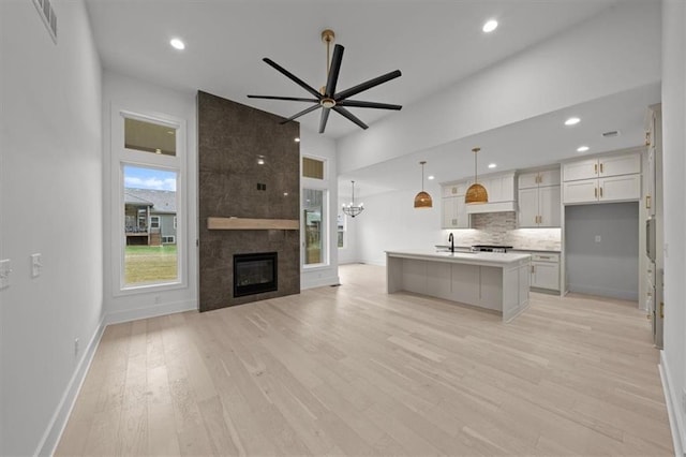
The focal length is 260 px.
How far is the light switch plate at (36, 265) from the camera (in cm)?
150.2
